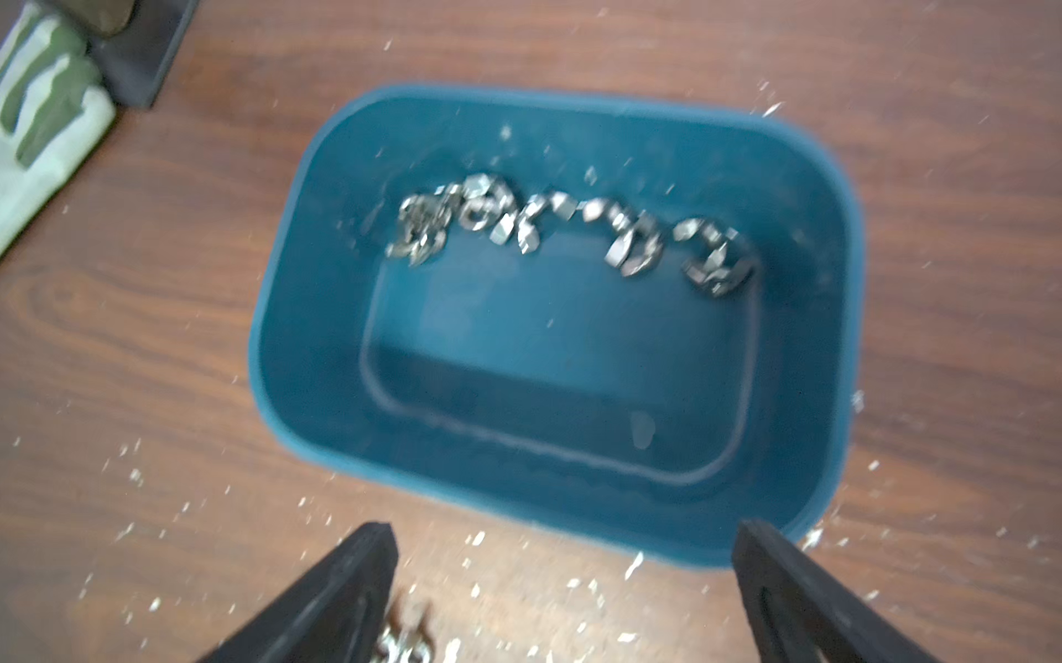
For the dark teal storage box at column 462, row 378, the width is 0.167m.
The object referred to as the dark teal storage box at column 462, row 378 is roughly 0.252m long.
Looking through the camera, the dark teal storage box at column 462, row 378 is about 0.222m away.
